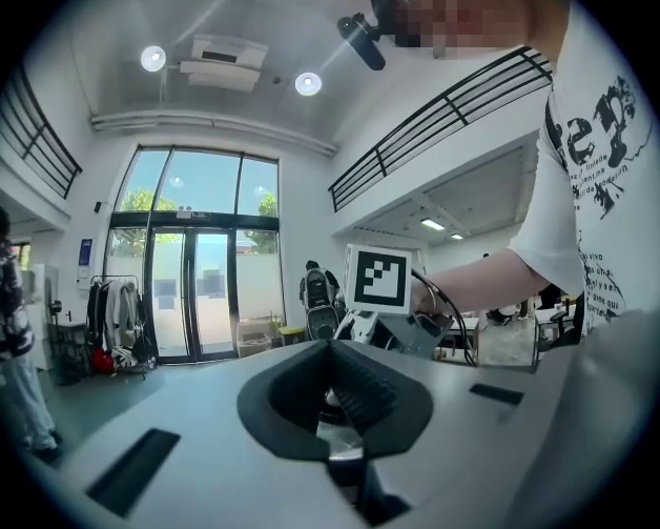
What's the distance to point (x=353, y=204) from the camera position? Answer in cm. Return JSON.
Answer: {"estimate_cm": 366.0}
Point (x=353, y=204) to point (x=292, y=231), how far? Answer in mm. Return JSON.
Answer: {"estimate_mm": 1611}
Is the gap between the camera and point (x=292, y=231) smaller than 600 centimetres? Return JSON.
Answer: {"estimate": true}
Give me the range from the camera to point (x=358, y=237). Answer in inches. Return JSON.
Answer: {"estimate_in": 189.6}
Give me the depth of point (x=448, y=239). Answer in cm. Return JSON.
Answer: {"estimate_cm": 616.3}
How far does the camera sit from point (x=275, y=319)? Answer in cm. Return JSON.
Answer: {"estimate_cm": 334.8}
